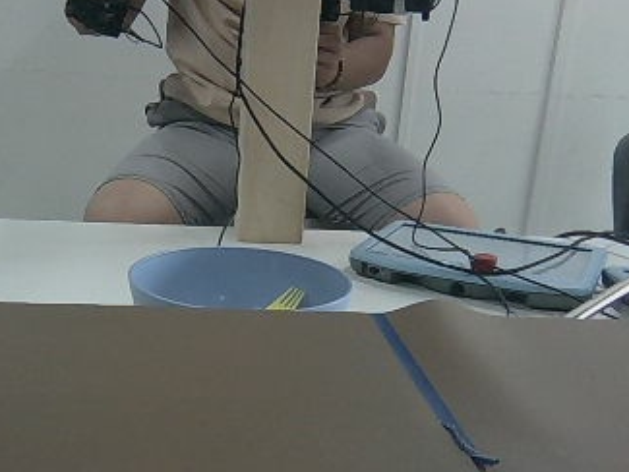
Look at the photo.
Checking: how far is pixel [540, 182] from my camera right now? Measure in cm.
270.3

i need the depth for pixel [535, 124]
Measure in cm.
266.2

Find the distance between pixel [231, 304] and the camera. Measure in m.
0.850

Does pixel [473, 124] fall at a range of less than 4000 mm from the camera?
yes

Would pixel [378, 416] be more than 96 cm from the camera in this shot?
no

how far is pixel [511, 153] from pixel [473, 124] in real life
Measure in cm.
14.7

